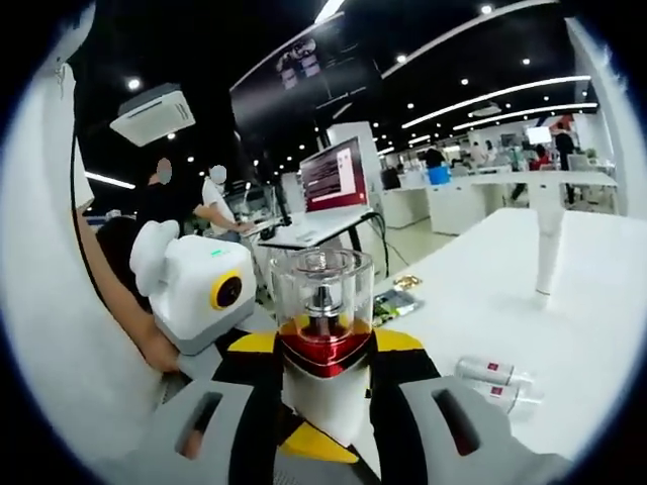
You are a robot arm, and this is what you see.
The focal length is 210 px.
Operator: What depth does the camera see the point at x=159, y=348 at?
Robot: 10 cm.
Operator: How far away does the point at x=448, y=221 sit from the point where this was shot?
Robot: 266 cm.
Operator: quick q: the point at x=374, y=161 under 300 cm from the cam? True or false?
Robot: False.
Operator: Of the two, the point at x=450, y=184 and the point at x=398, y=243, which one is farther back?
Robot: The point at x=398, y=243.
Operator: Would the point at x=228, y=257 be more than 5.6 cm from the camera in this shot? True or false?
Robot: True.
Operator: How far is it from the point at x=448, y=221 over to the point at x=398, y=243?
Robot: 81 cm.
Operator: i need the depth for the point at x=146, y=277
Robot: 9 cm.
